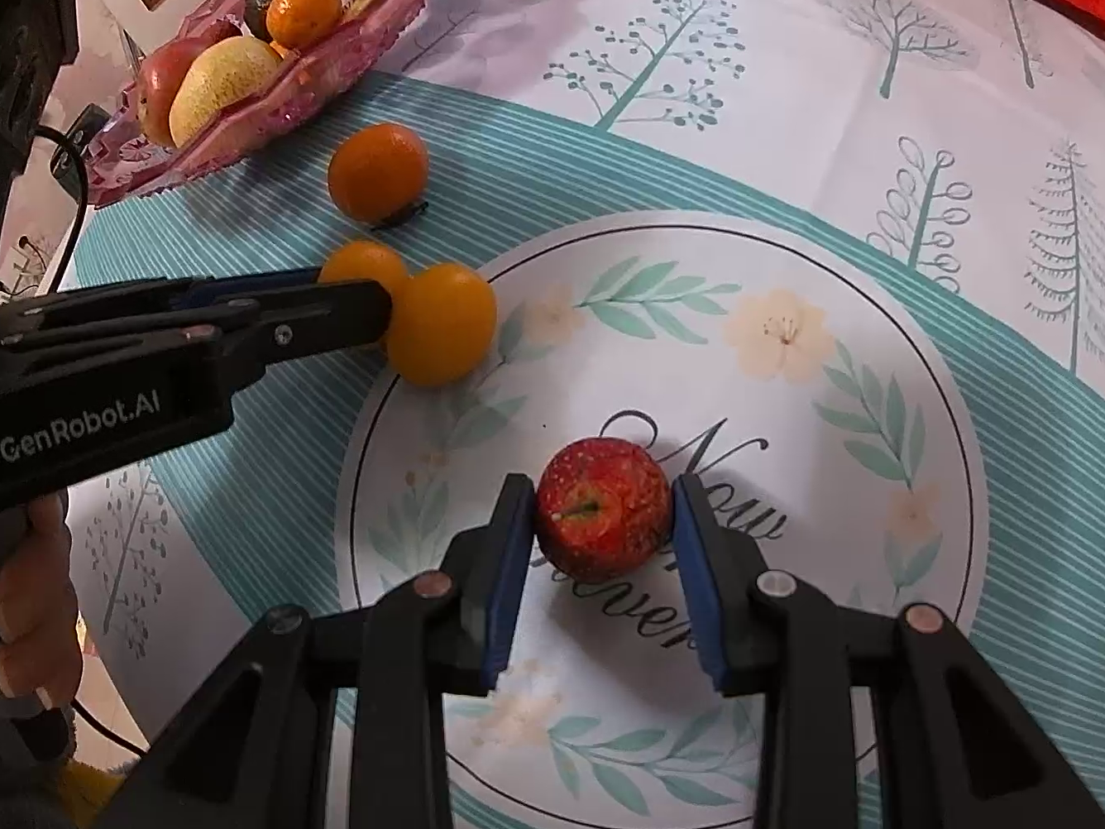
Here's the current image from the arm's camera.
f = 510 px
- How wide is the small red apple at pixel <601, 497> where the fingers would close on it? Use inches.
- Approximately 1.2 in.
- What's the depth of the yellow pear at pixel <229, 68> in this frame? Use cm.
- It's about 15.0 cm away.
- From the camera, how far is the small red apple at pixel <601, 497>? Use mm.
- That's 104 mm.
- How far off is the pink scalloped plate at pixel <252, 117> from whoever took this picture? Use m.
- It's roughly 0.138 m from the lens.
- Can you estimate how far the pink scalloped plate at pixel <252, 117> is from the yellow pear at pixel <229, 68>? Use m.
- The distance is about 0.054 m.
